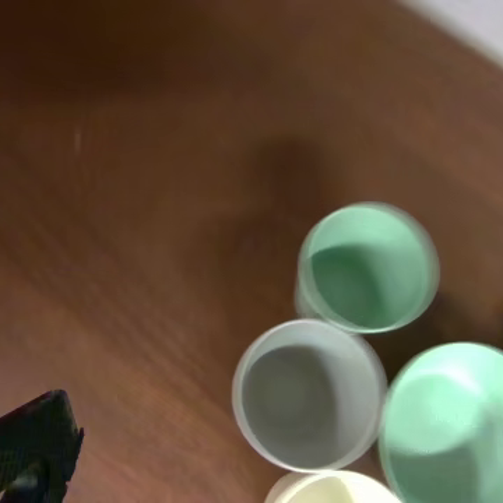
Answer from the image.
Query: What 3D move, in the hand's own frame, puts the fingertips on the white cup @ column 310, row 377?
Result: 0.009 meters right, 0.146 meters down and 0.175 meters forward
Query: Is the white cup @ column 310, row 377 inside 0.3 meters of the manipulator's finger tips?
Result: yes
